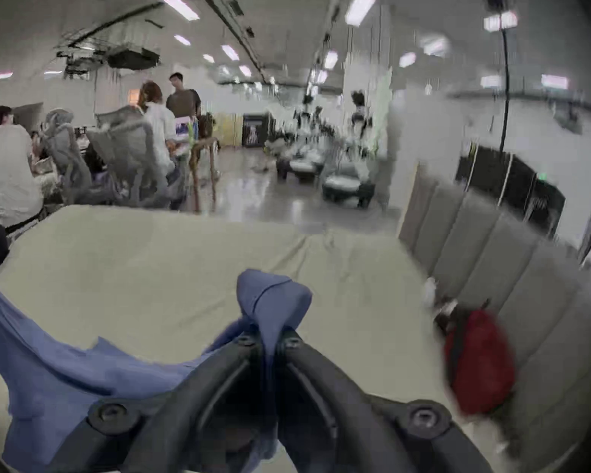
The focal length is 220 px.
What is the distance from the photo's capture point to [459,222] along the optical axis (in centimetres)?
54.4

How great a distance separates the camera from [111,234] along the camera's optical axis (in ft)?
2.303

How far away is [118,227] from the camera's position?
2.514 feet

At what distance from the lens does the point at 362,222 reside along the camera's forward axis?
254.1 cm

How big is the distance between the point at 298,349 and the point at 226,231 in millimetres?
855

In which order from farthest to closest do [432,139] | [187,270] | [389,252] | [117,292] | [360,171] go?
[360,171] → [432,139] → [389,252] → [187,270] → [117,292]

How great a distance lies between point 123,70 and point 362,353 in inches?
294.67

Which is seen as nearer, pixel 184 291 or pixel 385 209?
pixel 184 291

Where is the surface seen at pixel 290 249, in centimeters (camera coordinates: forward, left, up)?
(82.6, 1.7, -4.9)

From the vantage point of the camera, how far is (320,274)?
27.92 inches

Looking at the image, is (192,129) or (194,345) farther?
(192,129)

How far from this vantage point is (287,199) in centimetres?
294.4

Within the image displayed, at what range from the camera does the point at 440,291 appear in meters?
0.599

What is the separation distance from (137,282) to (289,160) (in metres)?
3.541

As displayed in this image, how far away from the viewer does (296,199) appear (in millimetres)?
3018

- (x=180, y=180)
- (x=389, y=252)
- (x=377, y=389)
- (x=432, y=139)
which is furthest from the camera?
(x=432, y=139)

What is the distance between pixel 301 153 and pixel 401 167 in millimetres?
1795

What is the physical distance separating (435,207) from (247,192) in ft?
9.039

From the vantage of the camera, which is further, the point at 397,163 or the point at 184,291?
the point at 397,163

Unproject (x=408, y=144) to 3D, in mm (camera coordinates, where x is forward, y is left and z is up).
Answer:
(2532, -1569, 1240)

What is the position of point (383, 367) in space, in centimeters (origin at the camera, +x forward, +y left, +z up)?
(41.7, -21.0, -30.1)

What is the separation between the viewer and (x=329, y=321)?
533 mm

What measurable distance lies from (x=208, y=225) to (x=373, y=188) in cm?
256.4
